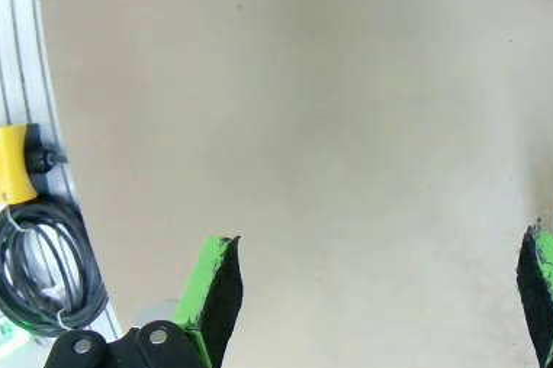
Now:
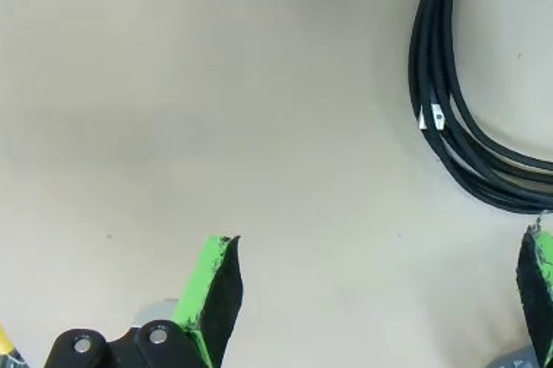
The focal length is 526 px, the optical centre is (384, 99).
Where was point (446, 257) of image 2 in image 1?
[546, 69]
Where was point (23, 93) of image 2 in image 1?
out of view
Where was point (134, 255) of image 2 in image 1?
[258, 27]
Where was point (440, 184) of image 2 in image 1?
[550, 1]
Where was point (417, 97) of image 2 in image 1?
out of view
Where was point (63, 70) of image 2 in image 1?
out of view
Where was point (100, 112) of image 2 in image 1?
out of view
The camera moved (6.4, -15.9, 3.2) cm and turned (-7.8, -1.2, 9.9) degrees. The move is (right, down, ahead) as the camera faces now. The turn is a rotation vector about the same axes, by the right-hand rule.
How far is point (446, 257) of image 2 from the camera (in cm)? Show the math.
In image 1: (546, 69)
Lens distortion: too large to triangulate
Estimated depth ≈ 26.7 cm
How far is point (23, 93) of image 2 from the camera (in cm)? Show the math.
In image 1: out of view, so can't triangulate
Estimated depth ≈ 24.7 cm
